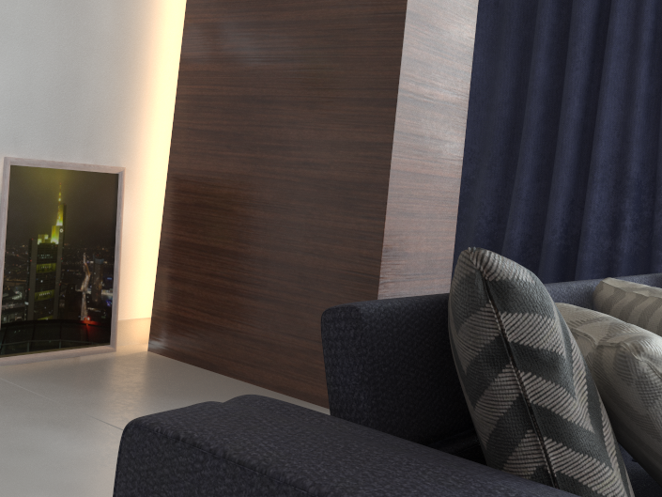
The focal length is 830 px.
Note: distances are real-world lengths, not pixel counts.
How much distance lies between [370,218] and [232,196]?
619 millimetres

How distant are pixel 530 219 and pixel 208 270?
68.7 inches

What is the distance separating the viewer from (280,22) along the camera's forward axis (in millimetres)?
2877

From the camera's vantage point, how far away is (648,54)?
12.1ft

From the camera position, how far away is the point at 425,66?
2680 millimetres

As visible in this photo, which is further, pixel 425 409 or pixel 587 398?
pixel 425 409

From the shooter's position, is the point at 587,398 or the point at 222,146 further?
the point at 222,146

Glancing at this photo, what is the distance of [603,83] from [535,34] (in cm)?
43

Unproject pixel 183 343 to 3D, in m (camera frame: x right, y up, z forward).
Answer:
(-0.55, -0.35, 3.17)

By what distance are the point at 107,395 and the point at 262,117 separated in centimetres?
105

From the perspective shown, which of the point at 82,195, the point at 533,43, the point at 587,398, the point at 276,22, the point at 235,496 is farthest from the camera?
the point at 533,43

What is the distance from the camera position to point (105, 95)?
310 centimetres

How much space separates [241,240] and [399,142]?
72 cm

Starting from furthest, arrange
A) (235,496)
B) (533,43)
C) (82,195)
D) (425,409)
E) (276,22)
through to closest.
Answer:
(533,43), (82,195), (276,22), (425,409), (235,496)

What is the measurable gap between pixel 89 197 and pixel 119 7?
0.73 metres

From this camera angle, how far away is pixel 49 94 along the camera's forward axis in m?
2.92

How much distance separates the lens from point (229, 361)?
3023 mm

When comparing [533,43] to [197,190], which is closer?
[197,190]

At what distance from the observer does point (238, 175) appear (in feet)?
9.84

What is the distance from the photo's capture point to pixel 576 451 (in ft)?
2.43

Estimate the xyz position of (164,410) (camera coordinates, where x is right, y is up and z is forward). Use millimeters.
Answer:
(-496, -477, 2559)

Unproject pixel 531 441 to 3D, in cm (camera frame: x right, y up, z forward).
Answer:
(17, -16, 74)

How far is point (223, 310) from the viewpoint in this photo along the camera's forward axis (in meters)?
3.04
